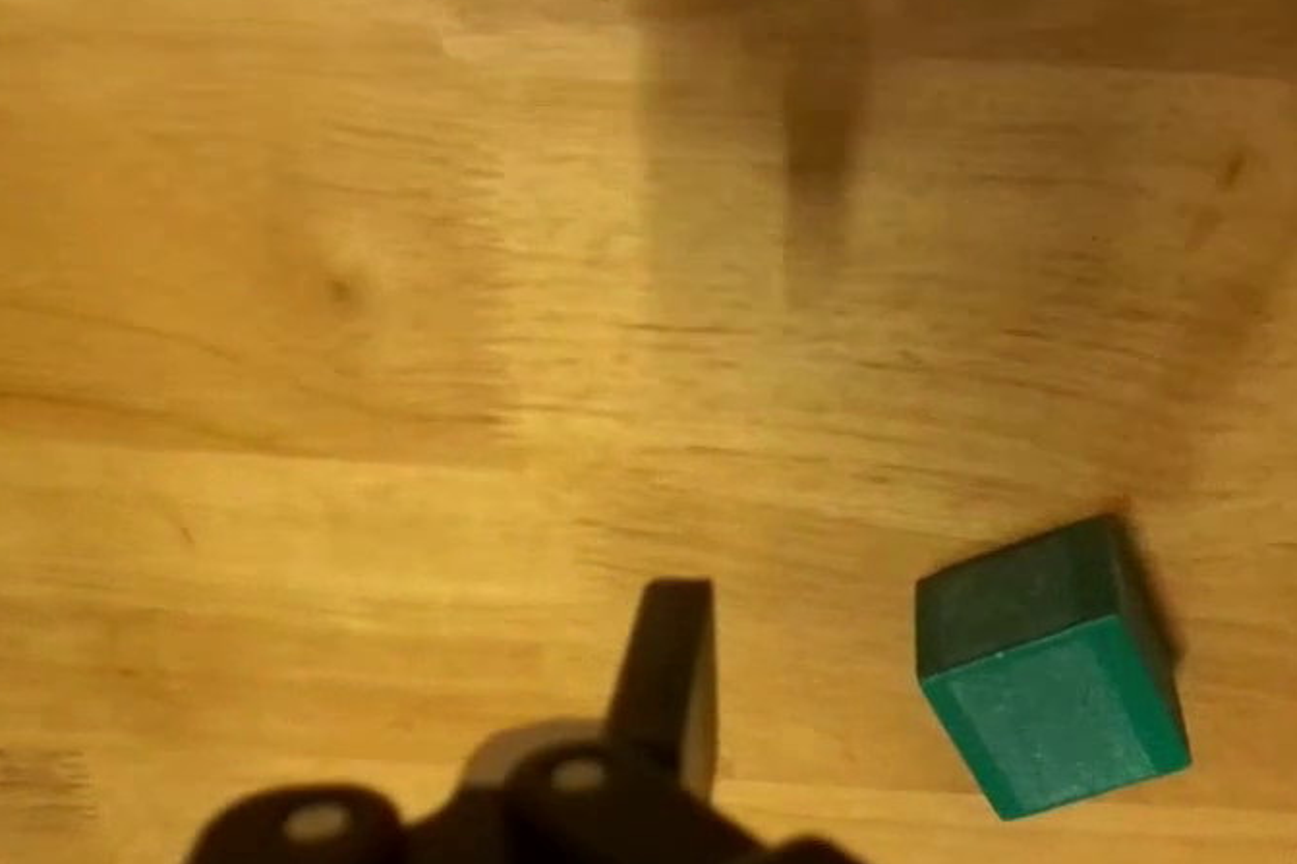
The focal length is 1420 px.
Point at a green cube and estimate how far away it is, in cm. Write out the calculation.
Pixel: (1046, 658)
Edges: (1007, 548), (1089, 795)
Size in the image = sqrt((1089 - 1007)**2 + (795 - 548)**2) = 260 px
Real size ~ 4.7 cm
Depth = focal length * real size / size in the image = 1420 * 4.7 / 260 = 25.7 cm
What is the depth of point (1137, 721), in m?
0.246
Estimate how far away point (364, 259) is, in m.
0.230
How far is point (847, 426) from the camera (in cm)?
24.5
